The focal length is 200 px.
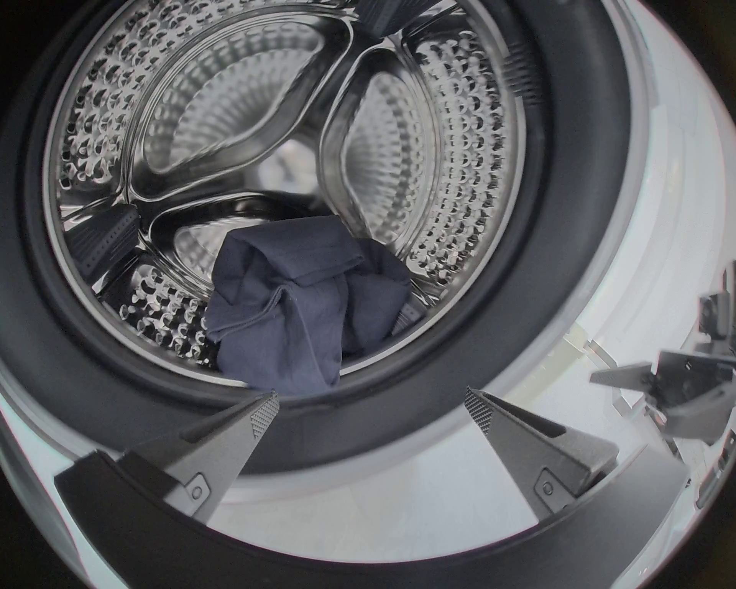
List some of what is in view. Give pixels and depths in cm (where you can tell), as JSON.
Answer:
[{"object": "washer", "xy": [583, 191]}, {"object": "cloth", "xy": [299, 306], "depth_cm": 15.7}]

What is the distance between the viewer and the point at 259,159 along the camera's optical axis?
0.669 feet

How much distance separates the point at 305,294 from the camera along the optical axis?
16.4 centimetres

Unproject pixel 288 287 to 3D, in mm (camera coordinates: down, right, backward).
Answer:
(-5, -65, -155)

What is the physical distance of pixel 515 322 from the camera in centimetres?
11.8

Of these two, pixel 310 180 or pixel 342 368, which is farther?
pixel 310 180

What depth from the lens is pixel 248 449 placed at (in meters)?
0.065

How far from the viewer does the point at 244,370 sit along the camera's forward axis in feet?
0.427

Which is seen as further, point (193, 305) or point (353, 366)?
point (193, 305)

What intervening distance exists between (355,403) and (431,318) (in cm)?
10.1

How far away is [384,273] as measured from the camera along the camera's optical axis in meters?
0.232

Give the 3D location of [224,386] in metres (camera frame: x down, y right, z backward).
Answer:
(0.068, -0.105, -0.119)

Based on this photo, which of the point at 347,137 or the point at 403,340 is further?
the point at 347,137

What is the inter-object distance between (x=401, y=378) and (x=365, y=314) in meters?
0.080

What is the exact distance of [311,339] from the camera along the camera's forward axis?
0.516 ft

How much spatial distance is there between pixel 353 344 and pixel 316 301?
0.061 metres

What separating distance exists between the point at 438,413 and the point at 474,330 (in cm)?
6.9

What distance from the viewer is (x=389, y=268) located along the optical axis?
0.233 meters
